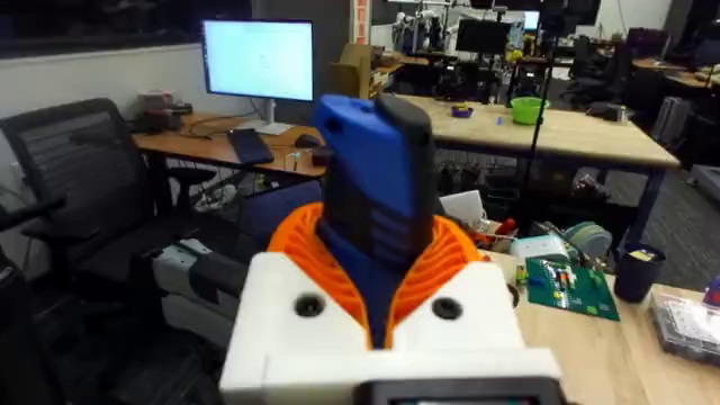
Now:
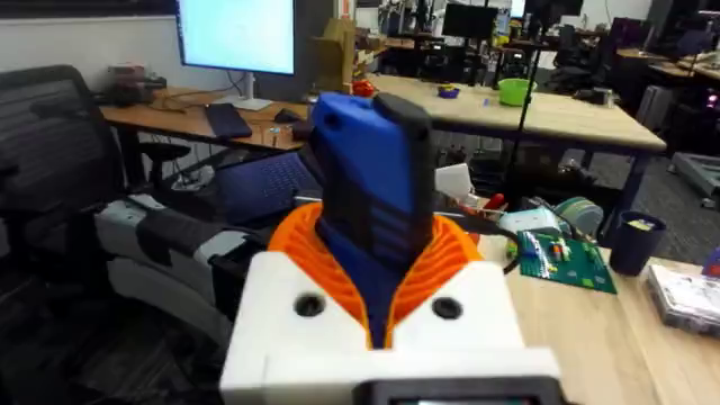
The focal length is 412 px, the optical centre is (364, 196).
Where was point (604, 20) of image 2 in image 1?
[620, 29]
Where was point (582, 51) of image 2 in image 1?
[597, 62]
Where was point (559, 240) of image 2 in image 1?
[566, 267]
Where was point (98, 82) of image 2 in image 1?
[129, 110]
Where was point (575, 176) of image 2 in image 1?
[589, 193]
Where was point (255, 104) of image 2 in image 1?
[276, 128]
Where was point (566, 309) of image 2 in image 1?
[570, 336]
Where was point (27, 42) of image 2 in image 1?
[67, 76]
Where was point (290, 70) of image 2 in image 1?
[309, 96]
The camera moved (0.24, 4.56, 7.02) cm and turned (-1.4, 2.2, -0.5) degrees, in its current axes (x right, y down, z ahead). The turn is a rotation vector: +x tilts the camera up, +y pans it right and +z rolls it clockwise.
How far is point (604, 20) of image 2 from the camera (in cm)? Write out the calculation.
Match in image 1: (620, 29)
Lens distortion: small
Without the rotation = (620, 29) rotated by (1.4, -2.2, 0.5) degrees = (602, 23)
Disparity in y = 23 - 20 = 3 px, too small to triangulate
Estimated depth: about 612.8 cm
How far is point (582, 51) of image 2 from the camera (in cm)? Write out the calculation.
Match in image 1: (597, 62)
Lens distortion: small
Without the rotation = (597, 62) rotated by (1.4, -2.2, 0.5) degrees = (580, 56)
Disparity in y = 56 - 51 = 5 px, too small to triangulate
Estimated depth: about 618.4 cm
